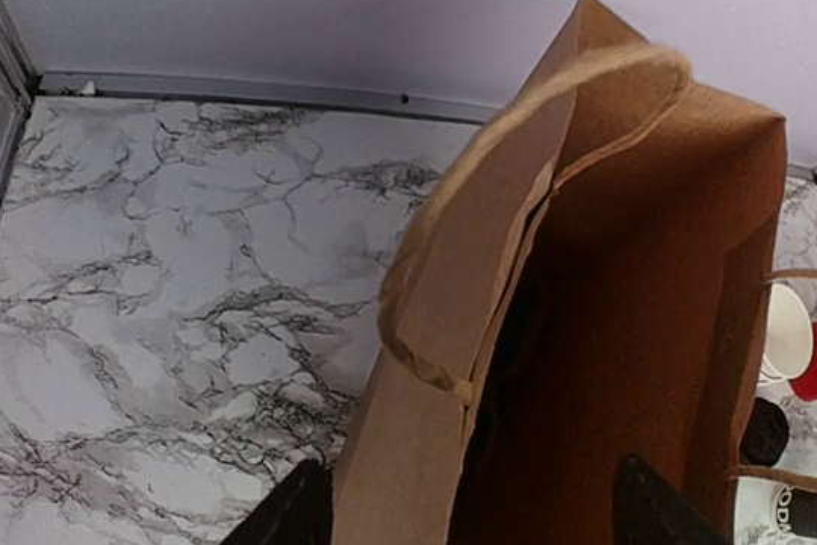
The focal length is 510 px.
Would the NumPy slice img[:, :img.shape[1] // 2] include the cup?
no

Looking at this photo directly, which side of the picture is the cup on, right or left?
right

